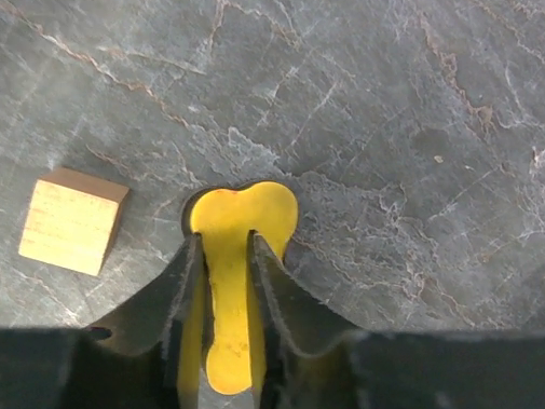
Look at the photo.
Find the distance between the spot at pixel (248, 339) and the camera.

15.3 cm

how far away is the spot at pixel (48, 16) from the camera in this shot

14.3 cm

Say whether the spot at pixel (310, 259) sits closer to the lens than the spot at pixel (116, 96) does.

No

What distance is there between the spot at pixel (310, 259) and the spot at pixel (417, 60)?

8.0 cm

What distance is the spot at pixel (337, 120) from the camera at?

16.6 cm

